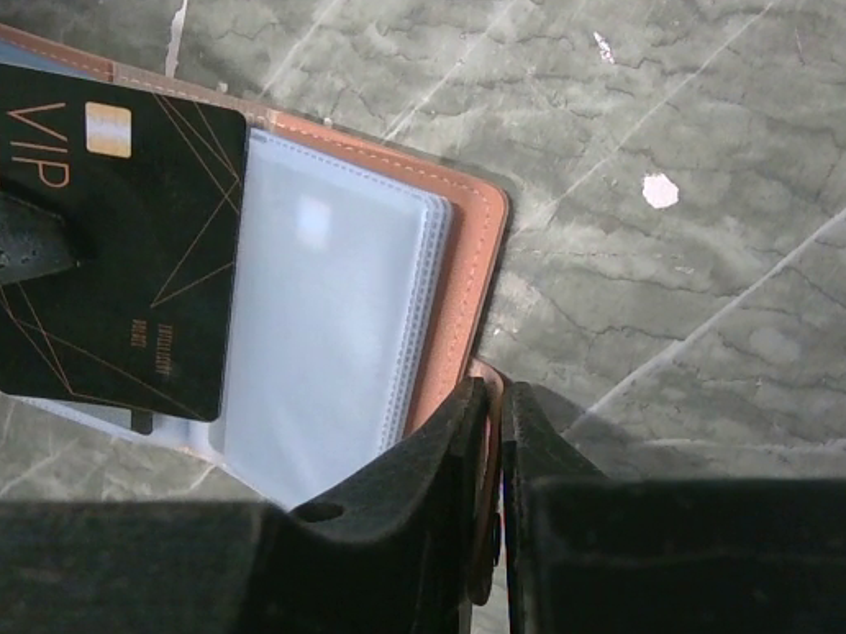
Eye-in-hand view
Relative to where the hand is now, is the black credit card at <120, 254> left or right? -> left
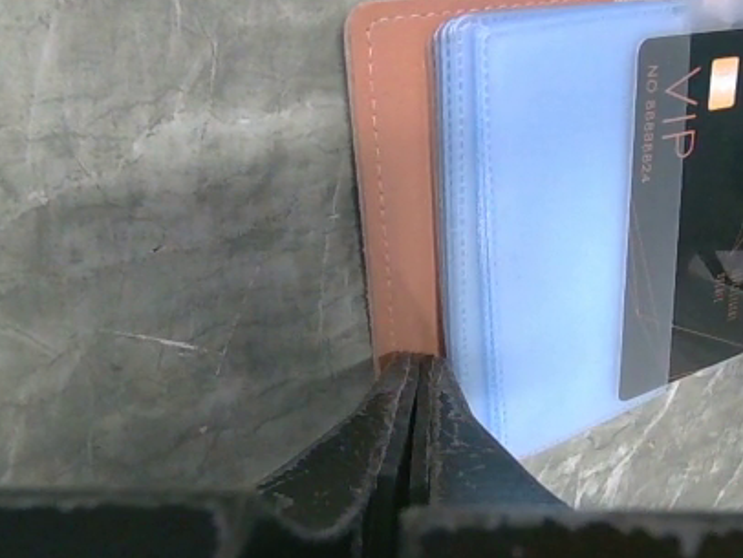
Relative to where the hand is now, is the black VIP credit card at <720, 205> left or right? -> right
